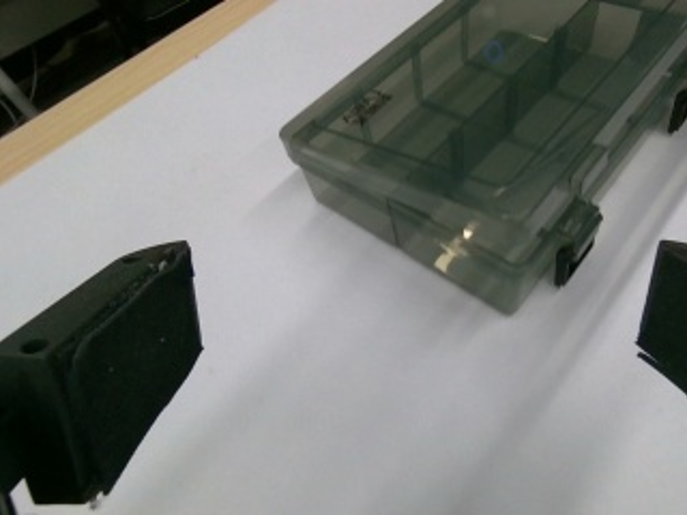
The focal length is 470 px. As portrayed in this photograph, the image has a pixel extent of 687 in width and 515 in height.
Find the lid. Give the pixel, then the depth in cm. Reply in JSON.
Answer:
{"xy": [512, 101], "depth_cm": 24.0}

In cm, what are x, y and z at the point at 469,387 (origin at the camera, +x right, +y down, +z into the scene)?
(5.1, 5.2, 18.3)

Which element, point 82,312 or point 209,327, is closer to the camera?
point 82,312

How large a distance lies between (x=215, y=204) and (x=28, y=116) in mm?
1521

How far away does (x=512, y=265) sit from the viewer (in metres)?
0.164

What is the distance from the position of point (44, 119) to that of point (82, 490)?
435 mm

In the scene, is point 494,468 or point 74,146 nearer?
point 494,468

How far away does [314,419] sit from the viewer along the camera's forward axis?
0.625ft

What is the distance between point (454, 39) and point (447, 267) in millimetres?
165

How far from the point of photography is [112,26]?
112.5 cm

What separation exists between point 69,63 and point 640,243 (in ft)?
6.753

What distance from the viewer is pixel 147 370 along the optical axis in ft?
0.260

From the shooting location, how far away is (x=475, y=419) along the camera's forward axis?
0.175 meters

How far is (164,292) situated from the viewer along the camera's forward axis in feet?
0.275

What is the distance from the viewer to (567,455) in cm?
16.1

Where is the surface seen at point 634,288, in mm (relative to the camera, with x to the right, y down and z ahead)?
(126, 13, 190)

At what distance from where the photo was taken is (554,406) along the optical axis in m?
0.171

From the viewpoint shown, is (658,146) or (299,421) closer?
(299,421)
